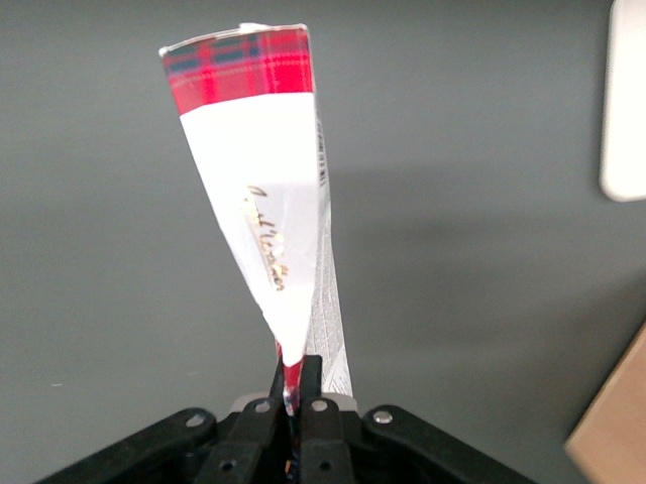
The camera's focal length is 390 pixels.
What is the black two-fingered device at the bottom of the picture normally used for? Gripping and holding objects
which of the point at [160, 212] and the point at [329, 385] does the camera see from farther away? the point at [160, 212]
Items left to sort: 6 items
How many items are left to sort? 6 items
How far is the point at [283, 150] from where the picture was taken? roughly 12.4 centimetres
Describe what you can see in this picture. A black gripper at the bottom holds a white packet with a red plaid band along its top edge. Behind it is a plain grey surface with soft shadows. Part of a white rounded object shows at the upper right, and a tan, straight-edged object shows at the lower right.
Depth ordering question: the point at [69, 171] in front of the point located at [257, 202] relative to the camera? nope
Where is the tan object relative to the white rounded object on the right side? The tan object is below the white rounded object.
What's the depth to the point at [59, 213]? roughly 52.8 centimetres
